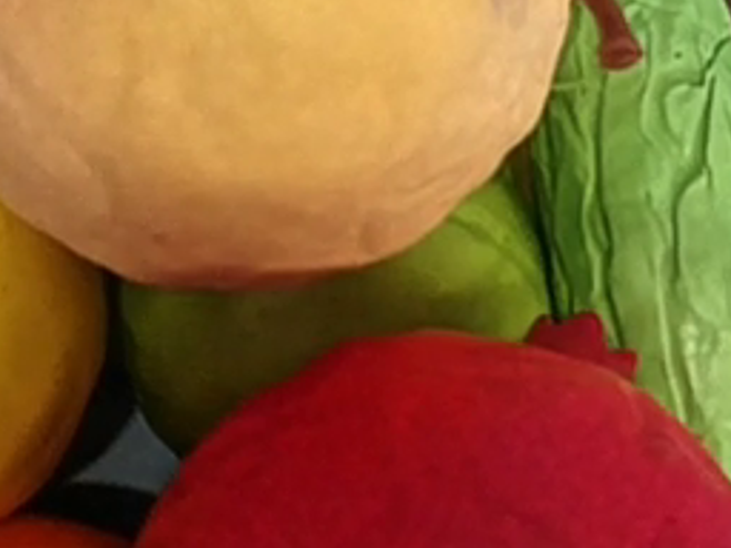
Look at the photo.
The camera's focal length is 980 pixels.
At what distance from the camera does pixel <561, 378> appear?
about 89 mm
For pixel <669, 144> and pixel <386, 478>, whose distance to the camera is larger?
pixel <669, 144>
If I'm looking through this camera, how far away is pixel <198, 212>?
about 82 mm
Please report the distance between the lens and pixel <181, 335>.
about 133 mm
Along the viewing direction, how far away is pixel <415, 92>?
about 79 mm
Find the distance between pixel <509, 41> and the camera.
about 85 mm
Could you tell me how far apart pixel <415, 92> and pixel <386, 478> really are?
about 31 mm
